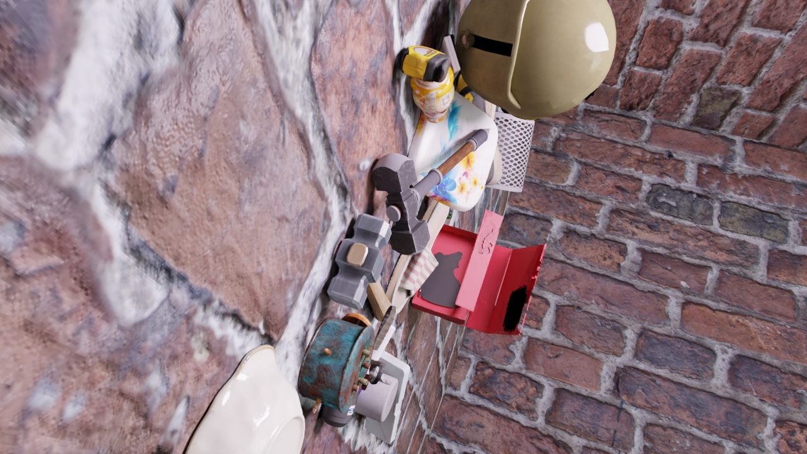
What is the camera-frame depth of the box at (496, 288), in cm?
128.6
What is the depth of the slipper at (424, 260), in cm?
111.7
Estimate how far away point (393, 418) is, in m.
1.091
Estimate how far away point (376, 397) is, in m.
0.988
